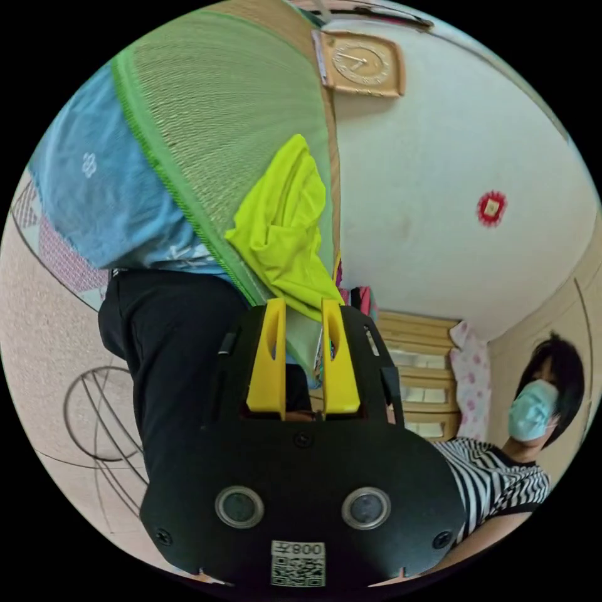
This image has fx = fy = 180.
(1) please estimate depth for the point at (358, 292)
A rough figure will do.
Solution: About 6 ft
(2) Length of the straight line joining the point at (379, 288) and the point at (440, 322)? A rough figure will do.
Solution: About 4 ft
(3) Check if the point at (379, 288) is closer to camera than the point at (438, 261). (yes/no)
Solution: No
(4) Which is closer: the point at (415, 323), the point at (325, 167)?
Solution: The point at (325, 167)
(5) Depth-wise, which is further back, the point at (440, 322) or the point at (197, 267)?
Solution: The point at (440, 322)
